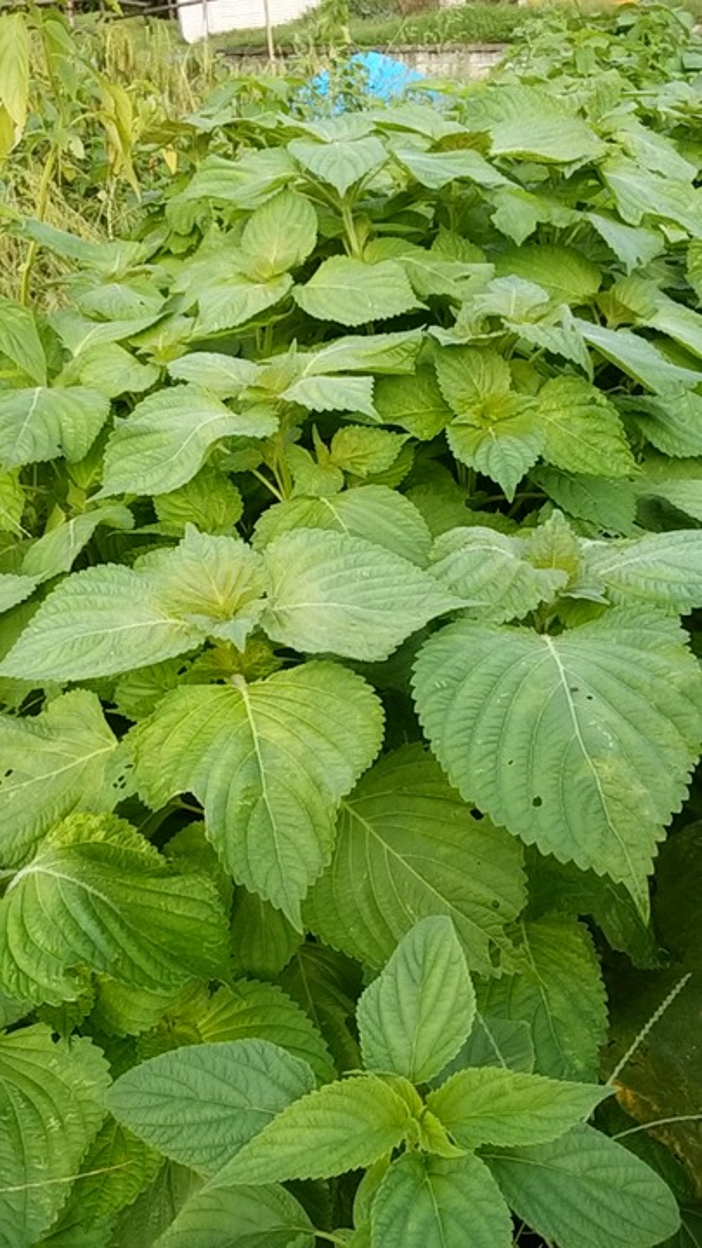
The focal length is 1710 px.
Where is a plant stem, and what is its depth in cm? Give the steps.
Position in the image: (40, 217)
Opposite edges: (21, 302), (52, 148)
Apparent size = √((52 − 21)² + (302 − 148)²) = 157 px
Physical size ≈ 25.0 cm
Distance from the camera = focal length × physical size ÷ apparent size = 1710 × 25.0 ÷ 157 = 272.3 cm
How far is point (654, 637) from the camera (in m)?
1.819
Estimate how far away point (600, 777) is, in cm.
173.1
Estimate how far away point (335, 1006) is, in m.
1.912
